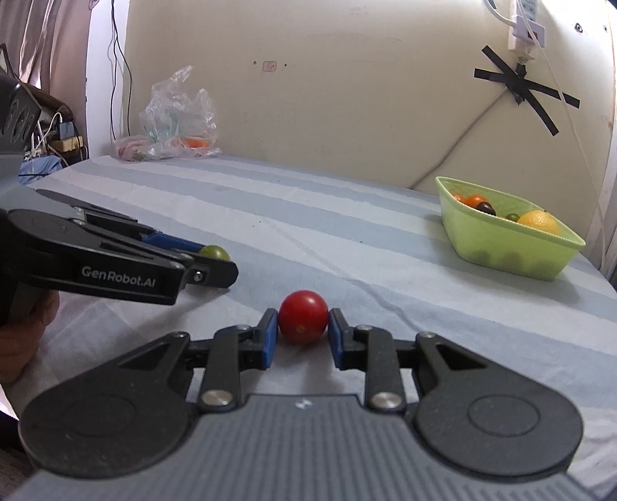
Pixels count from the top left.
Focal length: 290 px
Depth to the spot at x=221, y=225, please. (in cm) Number only.
28
Roughly how much farther back than the spot at x=186, y=316 is the spot at x=310, y=35 in cm? Number only.
29
Depth reading at the spot at x=468, y=195 in cm? Number only.
35
In this picture, how far from the camera is the spot at x=166, y=107 in cm? Number only.
58
